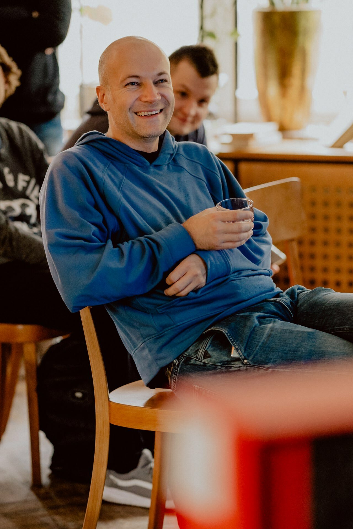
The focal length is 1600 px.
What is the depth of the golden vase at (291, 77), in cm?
452.0
